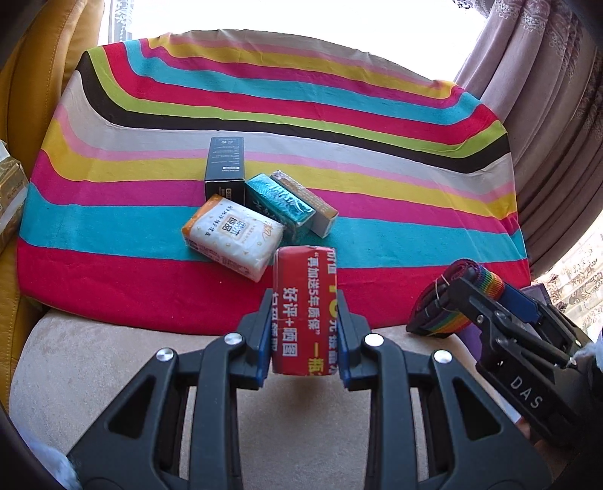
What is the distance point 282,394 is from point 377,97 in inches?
23.61

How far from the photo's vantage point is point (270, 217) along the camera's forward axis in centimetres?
20.9

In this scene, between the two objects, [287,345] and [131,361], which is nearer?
[287,345]

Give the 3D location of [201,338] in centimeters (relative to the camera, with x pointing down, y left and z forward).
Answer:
(7.6, 7.6, 14.7)

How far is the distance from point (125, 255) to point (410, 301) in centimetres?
27.5

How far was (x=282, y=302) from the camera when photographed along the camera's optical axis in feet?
0.300

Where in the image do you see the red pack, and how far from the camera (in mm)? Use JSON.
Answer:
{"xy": [303, 313], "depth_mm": 89}

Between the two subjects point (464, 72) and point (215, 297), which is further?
point (464, 72)

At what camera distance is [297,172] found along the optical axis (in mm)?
288

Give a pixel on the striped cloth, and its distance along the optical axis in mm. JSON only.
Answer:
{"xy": [339, 124], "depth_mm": 417}

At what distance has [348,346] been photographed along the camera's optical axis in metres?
0.073

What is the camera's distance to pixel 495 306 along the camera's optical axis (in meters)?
0.093

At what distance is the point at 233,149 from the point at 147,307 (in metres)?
0.176

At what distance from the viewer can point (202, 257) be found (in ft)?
0.614

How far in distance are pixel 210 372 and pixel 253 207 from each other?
0.577 feet

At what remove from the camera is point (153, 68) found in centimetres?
31.5

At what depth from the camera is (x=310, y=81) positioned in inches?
17.57

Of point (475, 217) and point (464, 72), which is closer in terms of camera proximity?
point (475, 217)

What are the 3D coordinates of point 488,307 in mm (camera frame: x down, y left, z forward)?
(41, -106, 98)
